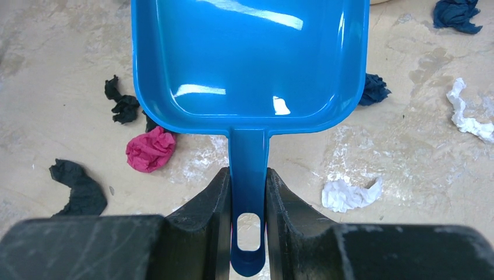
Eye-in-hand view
Check this for me: is the pink wad narrower than 0.02 metres? (yes/no)
=> no
Is the blue dustpan sitting left or right of the pink wad in the photo?
=> right
Toward the pink wad: does the blue dustpan go closer to the camera or farther from the camera?
=> farther
